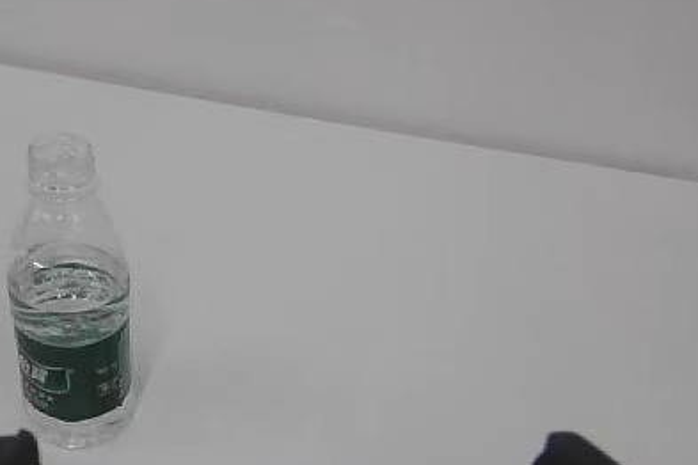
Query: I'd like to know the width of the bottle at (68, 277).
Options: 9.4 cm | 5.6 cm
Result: 5.6 cm
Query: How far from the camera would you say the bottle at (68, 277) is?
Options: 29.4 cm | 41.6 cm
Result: 41.6 cm
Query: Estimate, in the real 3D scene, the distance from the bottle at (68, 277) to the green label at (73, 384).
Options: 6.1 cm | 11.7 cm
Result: 6.1 cm
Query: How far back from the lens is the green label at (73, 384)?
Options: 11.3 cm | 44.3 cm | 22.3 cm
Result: 44.3 cm
